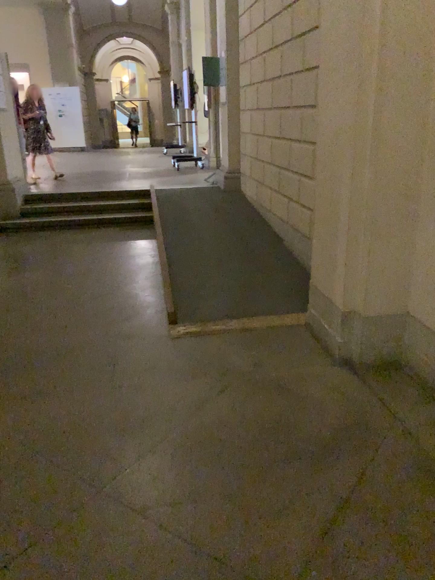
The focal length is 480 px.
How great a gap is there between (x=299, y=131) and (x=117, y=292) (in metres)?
2.14

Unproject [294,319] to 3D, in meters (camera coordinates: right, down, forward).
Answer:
(0.56, 0.26, 3.44)

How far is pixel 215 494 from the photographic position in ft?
6.27

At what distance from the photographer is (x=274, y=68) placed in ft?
15.7

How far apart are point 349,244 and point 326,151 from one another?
558mm

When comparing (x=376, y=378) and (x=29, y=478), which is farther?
(x=376, y=378)

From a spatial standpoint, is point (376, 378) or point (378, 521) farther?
point (376, 378)

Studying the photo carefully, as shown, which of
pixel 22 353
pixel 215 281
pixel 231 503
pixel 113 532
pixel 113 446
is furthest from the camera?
pixel 215 281

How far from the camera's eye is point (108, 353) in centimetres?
309

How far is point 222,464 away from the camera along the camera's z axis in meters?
2.07

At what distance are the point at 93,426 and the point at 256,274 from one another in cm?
225

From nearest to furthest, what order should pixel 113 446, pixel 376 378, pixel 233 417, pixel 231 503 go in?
pixel 231 503 → pixel 113 446 → pixel 233 417 → pixel 376 378

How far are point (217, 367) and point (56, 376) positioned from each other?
0.95m

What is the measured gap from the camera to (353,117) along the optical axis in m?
2.53

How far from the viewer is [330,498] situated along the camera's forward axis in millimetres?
1874

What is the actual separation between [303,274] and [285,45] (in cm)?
210

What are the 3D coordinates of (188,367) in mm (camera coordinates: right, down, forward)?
(-171, 500, 2895)

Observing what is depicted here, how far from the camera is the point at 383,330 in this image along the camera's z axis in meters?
2.77

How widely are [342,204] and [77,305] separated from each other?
88.7 inches

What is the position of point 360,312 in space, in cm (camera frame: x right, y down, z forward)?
(82, 17, 276)

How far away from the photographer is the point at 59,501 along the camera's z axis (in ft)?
6.25

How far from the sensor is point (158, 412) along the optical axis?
246cm

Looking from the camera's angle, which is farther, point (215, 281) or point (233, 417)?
point (215, 281)
